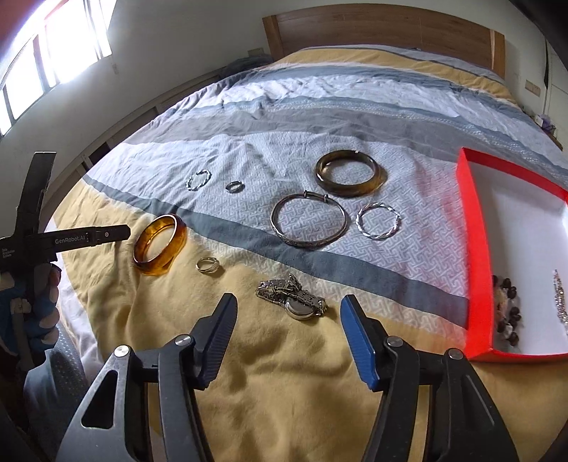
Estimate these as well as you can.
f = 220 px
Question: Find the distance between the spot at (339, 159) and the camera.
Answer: 24.8 centimeters

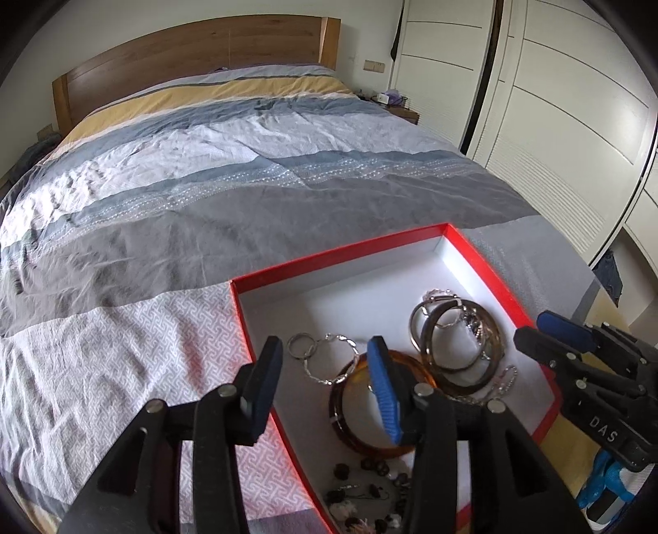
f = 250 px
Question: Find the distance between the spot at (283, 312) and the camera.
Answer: 18.6 centimeters

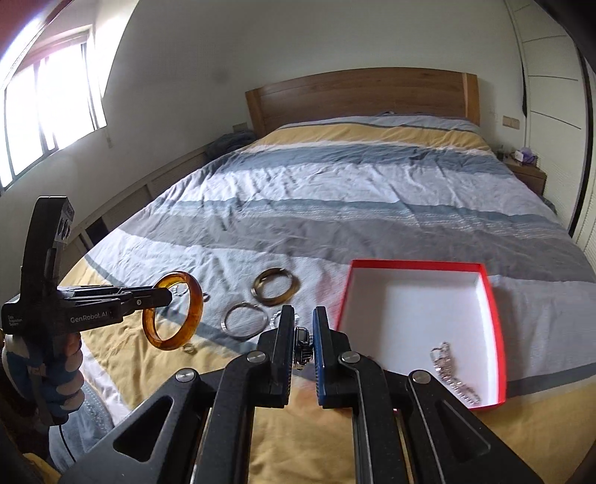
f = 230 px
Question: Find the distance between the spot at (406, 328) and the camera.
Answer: 26.8 centimeters

